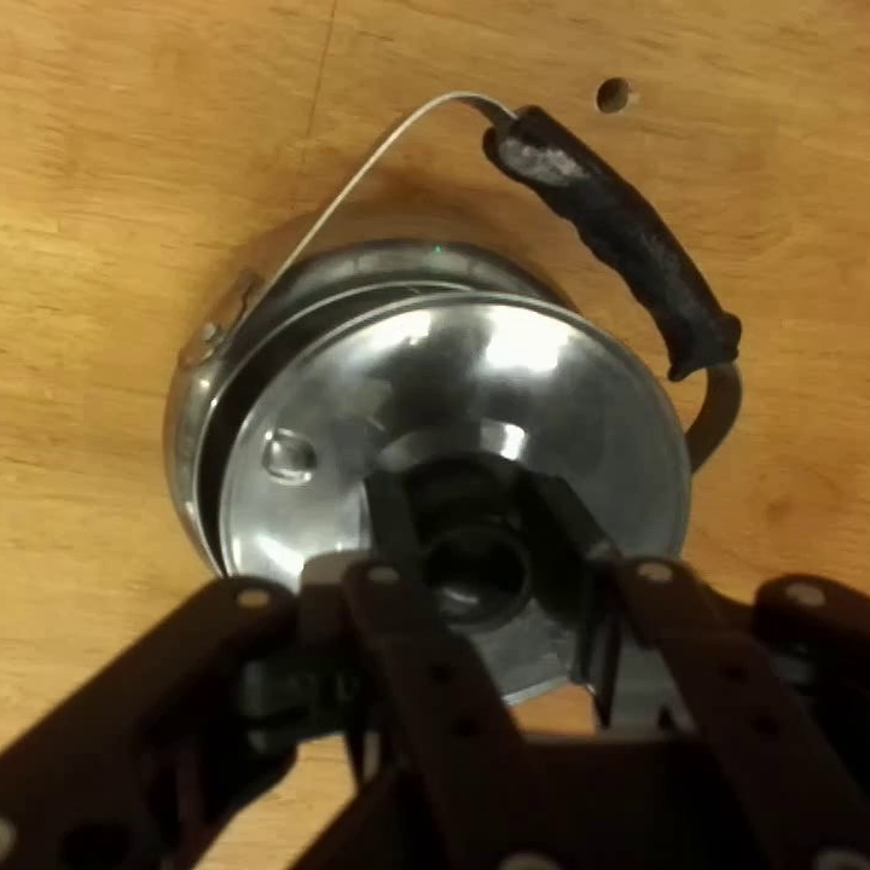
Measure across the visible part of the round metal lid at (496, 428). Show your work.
Real size: about 8.7 cm
Edge pixels: (229, 452), (675, 413)
Size in pixels = sqrt((675 - 229)^2 + (452 - 413)^2) = 448 px
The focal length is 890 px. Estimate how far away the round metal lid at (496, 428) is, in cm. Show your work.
Distance from the camera = focal length * real size / size in pixels = 890 * 8.7 / 448 = 17.3 cm
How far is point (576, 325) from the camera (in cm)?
16.6
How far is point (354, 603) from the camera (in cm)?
11.9
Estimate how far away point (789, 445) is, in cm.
28.5
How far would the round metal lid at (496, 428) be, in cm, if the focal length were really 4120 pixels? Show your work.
Distance from the camera = focal length * real size / size in pixels = 4120 * 8.7 / 448 = 80.0 cm
